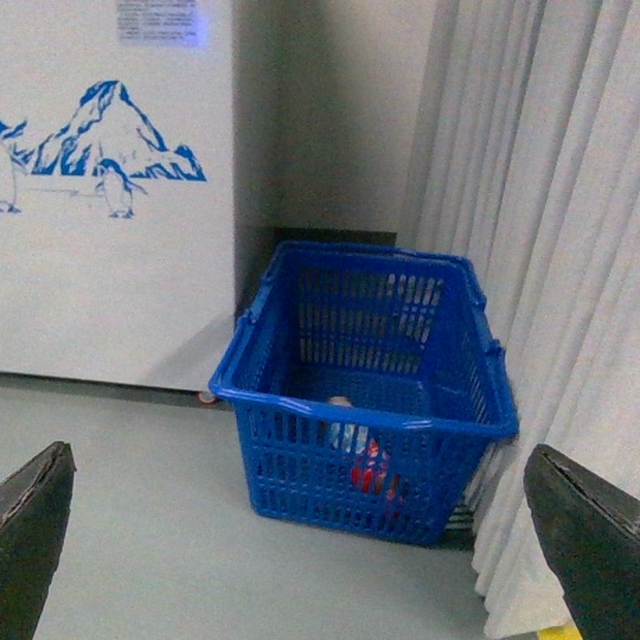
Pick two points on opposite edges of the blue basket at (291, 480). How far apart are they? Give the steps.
Actual span ≈ 34.1 cm
Opposite edges: (215, 368), (517, 412)
Apparent span = sqrt((517 - 215)^2 + (412 - 368)^2) = 305 px
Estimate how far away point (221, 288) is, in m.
0.83
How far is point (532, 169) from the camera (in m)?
0.60
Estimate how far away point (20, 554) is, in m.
0.08
